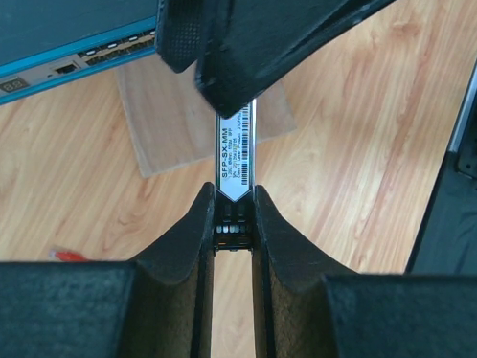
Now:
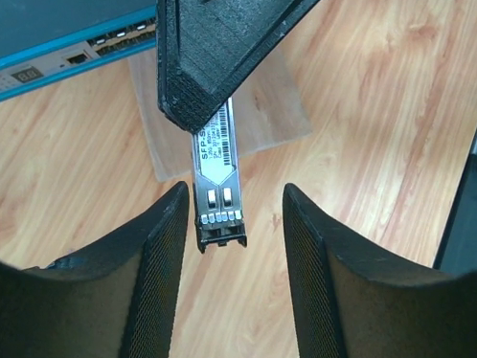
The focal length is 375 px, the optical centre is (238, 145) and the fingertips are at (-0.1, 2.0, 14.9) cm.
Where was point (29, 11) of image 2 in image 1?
[14, 21]
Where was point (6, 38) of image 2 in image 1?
out of view
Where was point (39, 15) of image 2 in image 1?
[26, 26]
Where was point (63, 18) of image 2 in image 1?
[52, 30]
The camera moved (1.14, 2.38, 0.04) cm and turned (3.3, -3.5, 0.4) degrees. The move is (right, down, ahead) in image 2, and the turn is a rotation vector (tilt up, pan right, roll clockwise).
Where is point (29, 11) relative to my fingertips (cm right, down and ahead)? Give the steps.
Match in image 1: (14, 21)
Lens distortion: small
Corrected for the turn = (14, 21) rotated by (-3.3, 3.5, -0.4) degrees = (47, 50)
Disparity in y = 50 - 11 = 39 px
Pixels from centre = 50 - 145 = -95 px
Depth = (focal length * move down - pixels from centre * move ahead) / disparity = (375 * 2.38 - (-95) * 0.04) / 39 = (892.5 - (-3.8)) / 39 = 896.3 / 39 = 23.0 cm
Right of the camera ~ -13.0 cm
Down from the camera ~ -8.3 cm
Offset = (right, down, depth) - fingertips = (-13.0, -8.3, 23.0) - (-0.1, 2.0, 14.9) = (-12.9, -10.3, 8.1) cm
If I closed now, would that point be between the fingertips? no
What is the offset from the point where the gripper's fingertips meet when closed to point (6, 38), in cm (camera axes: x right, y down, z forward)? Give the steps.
Match in image 1: out of view, so can't triangulate
Depth ~ 23.3 cm
Right of the camera ~ -14.6 cm
Down from the camera ~ -6.7 cm
Offset = (right, down, depth) - fingertips = (-14.6, -6.7, 23.3) - (-0.1, 2.0, 14.9) = (-14.5, -8.7, 8.4) cm
If I closed now, would that point be between the fingertips? no
